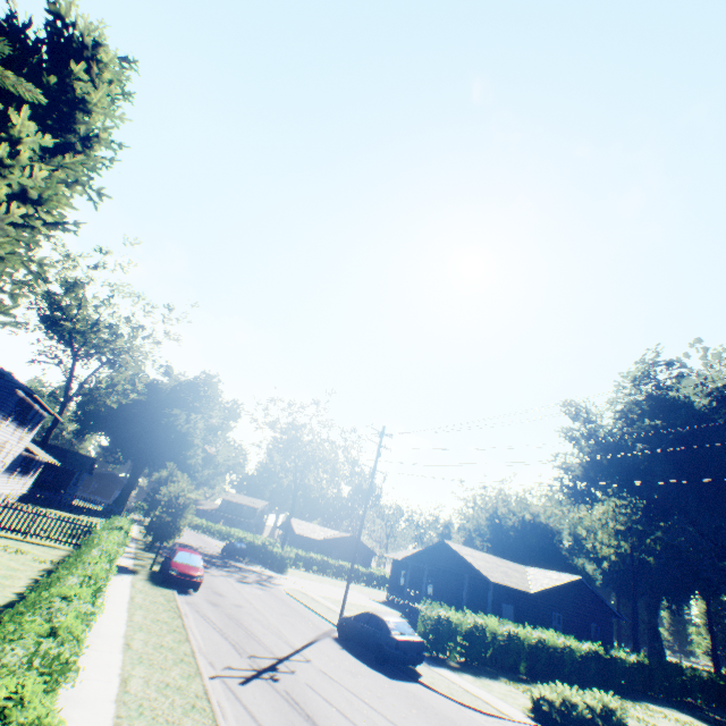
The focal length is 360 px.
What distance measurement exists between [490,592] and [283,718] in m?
23.1

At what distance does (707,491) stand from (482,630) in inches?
1061

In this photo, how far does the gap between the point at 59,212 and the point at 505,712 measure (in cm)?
2312

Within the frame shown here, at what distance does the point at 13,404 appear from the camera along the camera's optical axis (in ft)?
84.9

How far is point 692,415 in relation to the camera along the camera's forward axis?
37688 mm

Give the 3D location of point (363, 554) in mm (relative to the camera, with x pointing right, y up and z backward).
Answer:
(102, -34259, -65062)

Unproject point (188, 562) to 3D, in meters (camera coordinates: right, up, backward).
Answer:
(-9.53, -10.89, -19.86)

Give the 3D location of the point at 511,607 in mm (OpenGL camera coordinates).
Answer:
(12285, -20287, -30125)

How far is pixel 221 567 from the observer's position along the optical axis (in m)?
31.0

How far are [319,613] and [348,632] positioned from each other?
5823 mm

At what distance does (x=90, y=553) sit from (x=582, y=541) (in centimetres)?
7739

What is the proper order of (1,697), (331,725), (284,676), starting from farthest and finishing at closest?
(284,676) > (331,725) > (1,697)

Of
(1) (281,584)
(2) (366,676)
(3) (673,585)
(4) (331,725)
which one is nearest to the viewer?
(4) (331,725)

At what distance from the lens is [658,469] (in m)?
37.7

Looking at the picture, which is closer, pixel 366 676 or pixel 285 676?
pixel 285 676

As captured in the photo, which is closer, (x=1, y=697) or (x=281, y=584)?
(x=1, y=697)

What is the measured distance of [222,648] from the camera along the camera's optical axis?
12078 mm

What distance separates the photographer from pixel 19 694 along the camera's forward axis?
361 centimetres

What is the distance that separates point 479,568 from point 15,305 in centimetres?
3110

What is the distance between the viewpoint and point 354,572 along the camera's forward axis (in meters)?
55.8

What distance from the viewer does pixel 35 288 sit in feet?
143

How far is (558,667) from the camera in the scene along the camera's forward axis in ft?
75.2

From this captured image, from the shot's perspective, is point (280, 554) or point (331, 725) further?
point (280, 554)
